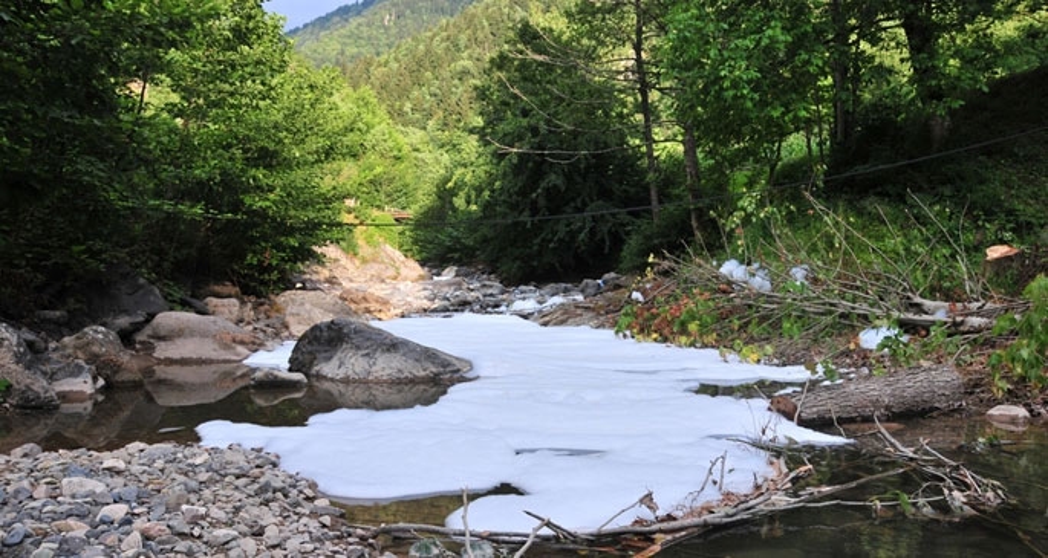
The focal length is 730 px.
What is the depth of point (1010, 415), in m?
5.074
